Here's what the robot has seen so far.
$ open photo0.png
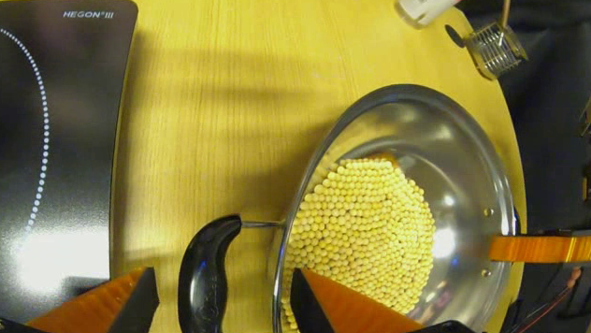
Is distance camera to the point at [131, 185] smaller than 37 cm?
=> yes
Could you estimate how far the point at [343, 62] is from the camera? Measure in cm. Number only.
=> 27.4
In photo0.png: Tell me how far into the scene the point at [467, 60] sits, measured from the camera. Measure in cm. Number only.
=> 43.0
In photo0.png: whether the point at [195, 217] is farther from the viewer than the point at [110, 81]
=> yes
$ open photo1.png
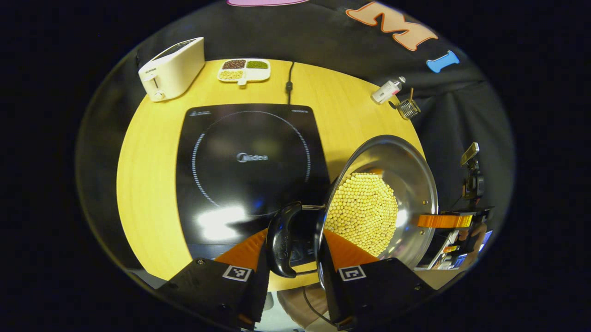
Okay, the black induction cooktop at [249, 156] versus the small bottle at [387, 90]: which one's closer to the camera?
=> black induction cooktop
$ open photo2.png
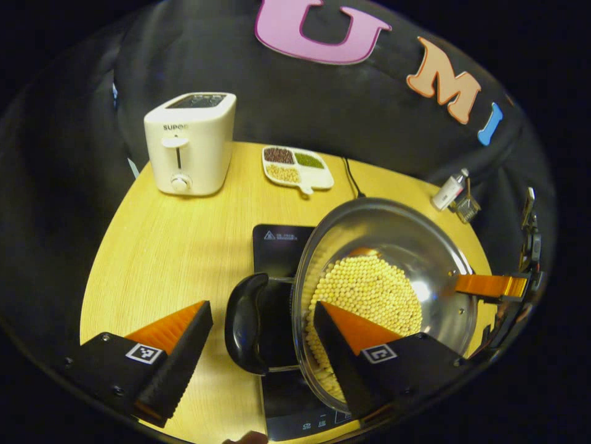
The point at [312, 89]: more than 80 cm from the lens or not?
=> no
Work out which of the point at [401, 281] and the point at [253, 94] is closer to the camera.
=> point at [401, 281]
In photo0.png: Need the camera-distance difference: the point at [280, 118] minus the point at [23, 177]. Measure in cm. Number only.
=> 12.5
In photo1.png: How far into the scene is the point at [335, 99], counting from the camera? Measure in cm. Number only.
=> 40.1
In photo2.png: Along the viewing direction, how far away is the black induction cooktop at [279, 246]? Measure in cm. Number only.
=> 21.9
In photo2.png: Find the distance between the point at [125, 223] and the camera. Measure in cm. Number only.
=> 21.4
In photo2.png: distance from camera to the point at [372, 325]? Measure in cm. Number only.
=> 10.4
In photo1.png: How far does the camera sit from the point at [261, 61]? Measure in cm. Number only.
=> 34.8
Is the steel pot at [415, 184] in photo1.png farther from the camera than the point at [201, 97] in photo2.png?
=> no
